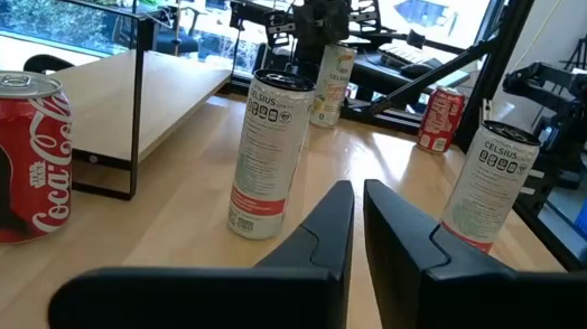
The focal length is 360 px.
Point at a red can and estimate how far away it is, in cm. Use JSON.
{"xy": [16, 114], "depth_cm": 23.8}
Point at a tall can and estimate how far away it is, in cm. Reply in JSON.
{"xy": [338, 55], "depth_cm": 63.2}
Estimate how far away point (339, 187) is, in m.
0.10
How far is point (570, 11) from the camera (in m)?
3.20
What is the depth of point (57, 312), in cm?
3.7
